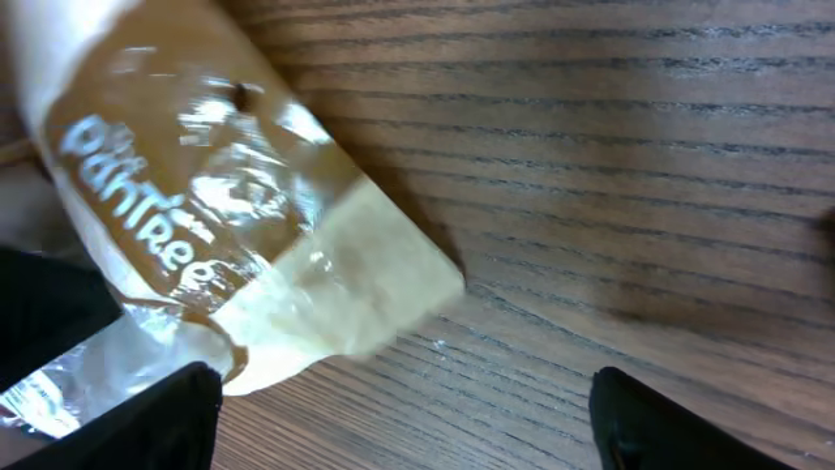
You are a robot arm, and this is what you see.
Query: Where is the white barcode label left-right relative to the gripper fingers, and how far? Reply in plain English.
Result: Best guess: 15.7 cm to the left.
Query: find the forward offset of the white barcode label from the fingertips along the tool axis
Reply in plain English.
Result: Still 5.6 cm.
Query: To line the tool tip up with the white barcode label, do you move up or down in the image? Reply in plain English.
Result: Down, in the image.
